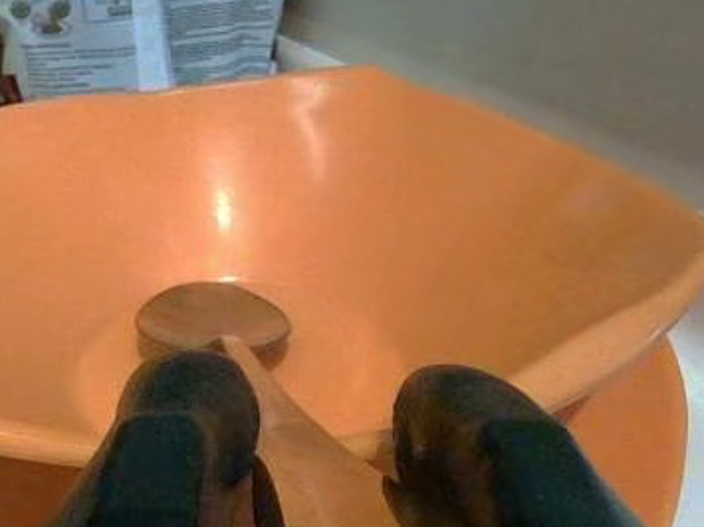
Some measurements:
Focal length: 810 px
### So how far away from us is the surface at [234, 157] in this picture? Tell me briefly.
The depth is 25.9 cm.

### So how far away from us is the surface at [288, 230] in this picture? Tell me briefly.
The depth is 25.1 cm.

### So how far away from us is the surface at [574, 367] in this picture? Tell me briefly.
The depth is 13.4 cm.

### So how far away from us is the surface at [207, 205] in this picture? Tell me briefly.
The depth is 25.3 cm.

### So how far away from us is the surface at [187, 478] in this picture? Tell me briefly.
The depth is 6.8 cm.

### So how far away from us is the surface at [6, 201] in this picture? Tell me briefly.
The depth is 22.1 cm.

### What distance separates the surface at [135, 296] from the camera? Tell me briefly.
Roughly 23.4 cm.

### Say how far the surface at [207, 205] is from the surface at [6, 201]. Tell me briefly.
Around 6.1 cm.

